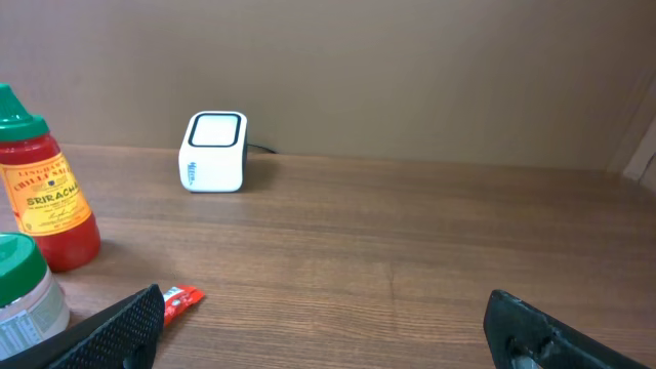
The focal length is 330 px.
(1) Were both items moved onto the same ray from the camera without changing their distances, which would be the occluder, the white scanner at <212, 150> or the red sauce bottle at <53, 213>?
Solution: the red sauce bottle
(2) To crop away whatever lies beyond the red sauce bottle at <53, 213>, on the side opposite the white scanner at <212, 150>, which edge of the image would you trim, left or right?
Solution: left
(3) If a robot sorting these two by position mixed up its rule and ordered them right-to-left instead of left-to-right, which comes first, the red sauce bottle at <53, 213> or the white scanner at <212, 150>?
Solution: the white scanner
